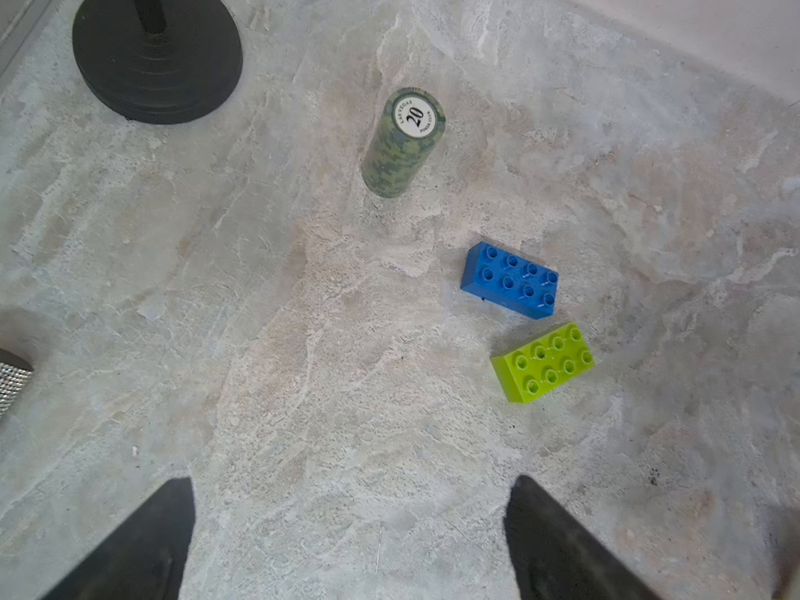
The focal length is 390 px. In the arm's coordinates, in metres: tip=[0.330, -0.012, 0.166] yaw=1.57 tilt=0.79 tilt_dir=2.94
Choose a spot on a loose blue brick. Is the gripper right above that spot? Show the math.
Loose blue brick: at (511, 279)
Where the gripper would land: (300, 435)
Gap right in the picture ≈ 0.140 m
Gap up in the picture ≈ 0.092 m
Picture right, in the arm's axes = (cos(yaw), sin(yaw)) = (cos(1.57), sin(1.57)) = (0.001, 1.000)
Picture up, in the arm's axes = (-sin(yaw), cos(yaw)) = (-1.000, 0.001)
Move = gap right × picture right + gap up × picture up = 0.140 × (0.001, 1.000) + 0.092 × (-1.000, 0.001) = (-0.092, 0.140) m
Goal = tip + move = (0.330, -0.012) + (-0.092, 0.140) = (0.238, 0.128) m
Distance to move = √((-0.092)² + 0.140²) = 0.168 m
Lined up (within 0.02 m)? 0.168 ≥ 0.02, so no
